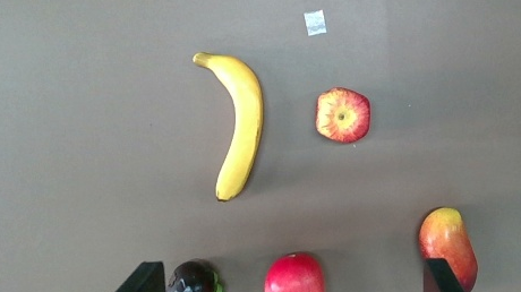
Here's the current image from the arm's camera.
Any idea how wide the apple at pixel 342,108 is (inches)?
2.5 inches

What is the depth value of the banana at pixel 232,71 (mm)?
542 millimetres

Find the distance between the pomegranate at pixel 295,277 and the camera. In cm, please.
52.5 centimetres

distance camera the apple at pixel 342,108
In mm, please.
514 millimetres

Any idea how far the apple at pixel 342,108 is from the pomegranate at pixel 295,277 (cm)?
21.2 centimetres

